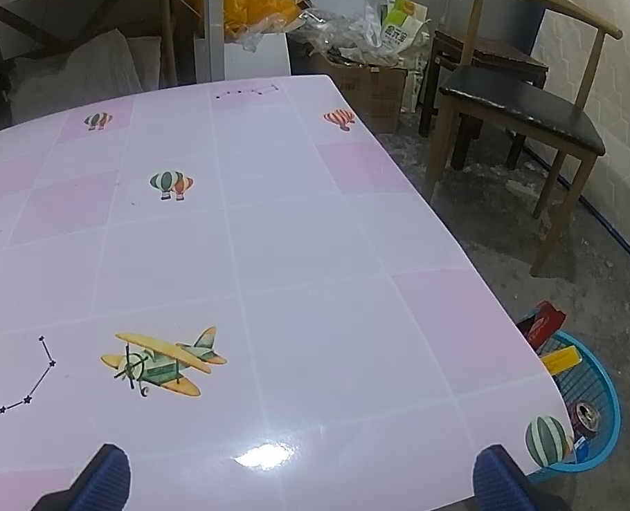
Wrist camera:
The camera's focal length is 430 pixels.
**Question:** what's the real distance the spot at (517, 240) to the spot at (119, 287)
A) 117.2 inches B) 72.5 inches C) 27.7 inches D) 44.8 inches
**Answer:** D

**Question:** What distance is the spot at (316, 265) from the camera at?
A) 2.8 inches B) 22.0 inches C) 5.5 inches D) 11.0 inches
**Answer:** D

**Question:** How far does the camera sit from the spot at (352, 187)?
A) 14.3 inches B) 5.5 inches C) 3.4 inches D) 8.9 inches
**Answer:** A

**Question:** Check: the spot at (462, 255) nearer than 16 inches to camera?
A) No B) Yes
**Answer:** B

**Question:** Please determine how far apart the spot at (462, 255) and the spot at (352, 187) are.
A) 9.4 inches B) 4.4 inches C) 20.0 inches
**Answer:** B

